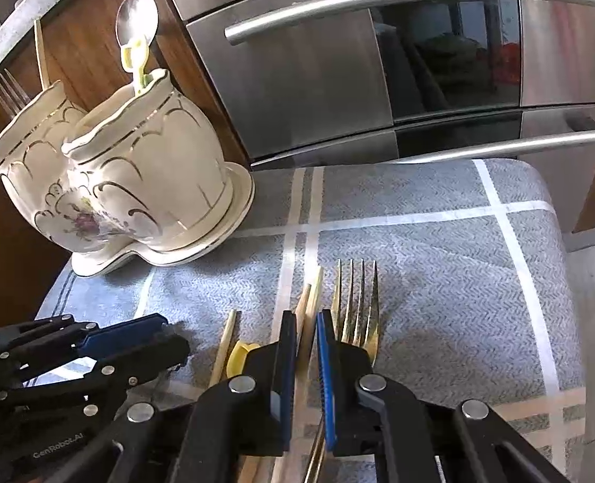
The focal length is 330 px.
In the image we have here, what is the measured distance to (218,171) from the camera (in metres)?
0.198

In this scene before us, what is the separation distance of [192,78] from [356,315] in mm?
341

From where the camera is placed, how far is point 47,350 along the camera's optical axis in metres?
0.127

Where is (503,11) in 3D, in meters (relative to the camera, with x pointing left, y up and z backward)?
(-0.242, 0.273, -0.255)

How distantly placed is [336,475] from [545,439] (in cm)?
9.2

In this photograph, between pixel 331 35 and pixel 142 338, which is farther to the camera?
pixel 331 35

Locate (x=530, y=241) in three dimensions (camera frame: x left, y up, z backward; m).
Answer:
(-0.130, 0.000, -0.149)

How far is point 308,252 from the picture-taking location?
198 mm

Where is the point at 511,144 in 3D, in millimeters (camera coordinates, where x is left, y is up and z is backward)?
(-279, 128, -348)

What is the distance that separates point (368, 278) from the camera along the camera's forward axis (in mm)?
168

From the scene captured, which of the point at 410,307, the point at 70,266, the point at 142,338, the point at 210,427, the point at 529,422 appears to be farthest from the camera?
the point at 70,266

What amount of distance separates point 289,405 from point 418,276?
0.112 meters

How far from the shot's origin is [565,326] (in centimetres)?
11.4

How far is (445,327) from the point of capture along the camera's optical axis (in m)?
0.140

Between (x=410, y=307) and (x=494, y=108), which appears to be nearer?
(x=410, y=307)

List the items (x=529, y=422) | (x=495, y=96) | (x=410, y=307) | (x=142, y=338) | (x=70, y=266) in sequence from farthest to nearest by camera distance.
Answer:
(x=495, y=96)
(x=70, y=266)
(x=142, y=338)
(x=410, y=307)
(x=529, y=422)

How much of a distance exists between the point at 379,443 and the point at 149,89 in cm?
17.9

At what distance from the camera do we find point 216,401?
71mm

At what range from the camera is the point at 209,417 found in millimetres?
65

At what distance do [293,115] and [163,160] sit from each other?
0.874 feet

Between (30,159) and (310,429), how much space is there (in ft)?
0.749

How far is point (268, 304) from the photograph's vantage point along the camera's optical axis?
183mm

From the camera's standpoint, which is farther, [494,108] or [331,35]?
[494,108]
